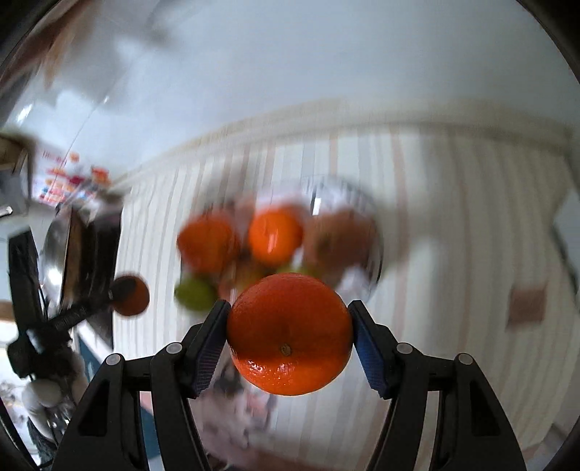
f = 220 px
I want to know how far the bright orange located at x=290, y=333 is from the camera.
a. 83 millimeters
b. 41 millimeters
a. 83 millimeters
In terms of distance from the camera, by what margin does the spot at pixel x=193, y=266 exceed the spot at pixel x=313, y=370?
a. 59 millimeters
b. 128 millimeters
b. 128 millimeters
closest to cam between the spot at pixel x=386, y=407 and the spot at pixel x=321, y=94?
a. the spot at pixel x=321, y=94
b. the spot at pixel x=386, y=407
b. the spot at pixel x=386, y=407
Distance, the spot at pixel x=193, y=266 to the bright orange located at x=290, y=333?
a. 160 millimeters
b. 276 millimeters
a. 160 millimeters
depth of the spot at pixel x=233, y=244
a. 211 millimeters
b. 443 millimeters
a. 211 millimeters
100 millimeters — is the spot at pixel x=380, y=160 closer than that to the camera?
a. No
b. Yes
a. No
